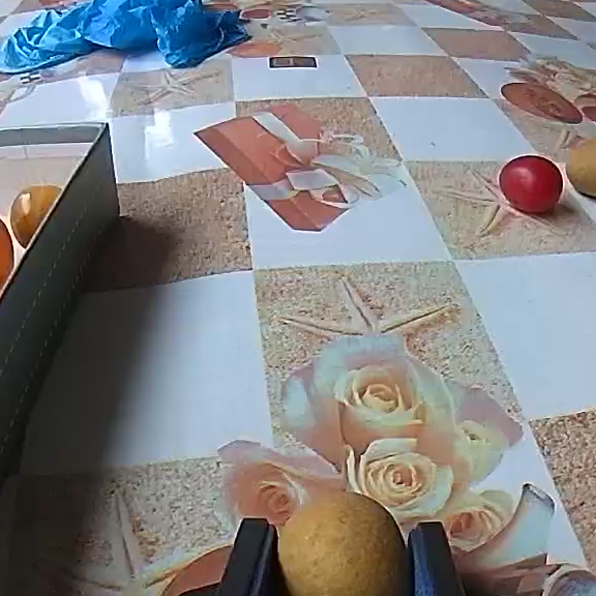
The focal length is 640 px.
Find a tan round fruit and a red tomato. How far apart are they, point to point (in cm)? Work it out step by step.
Tan round fruit: at (346, 568), depth ≈ 10.5 cm
Red tomato: at (530, 181), depth ≈ 21.3 cm
Difference across the image ≈ 12.1 cm
Depth difference = 21.3 - 10.5 = 10.8 cm
Distance = √(difference across the image² + depth difference²) = √(12.1² + 10.8²) = 16.2 cm
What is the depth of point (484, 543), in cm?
13.3
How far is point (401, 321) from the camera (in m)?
0.18
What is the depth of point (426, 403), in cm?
15.9
